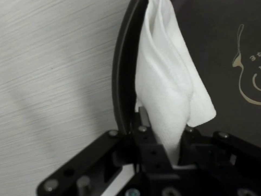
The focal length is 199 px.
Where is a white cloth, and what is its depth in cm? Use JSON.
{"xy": [168, 79], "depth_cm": 13.3}
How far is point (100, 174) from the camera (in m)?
0.104
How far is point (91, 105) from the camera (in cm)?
24.9
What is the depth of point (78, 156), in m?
0.100
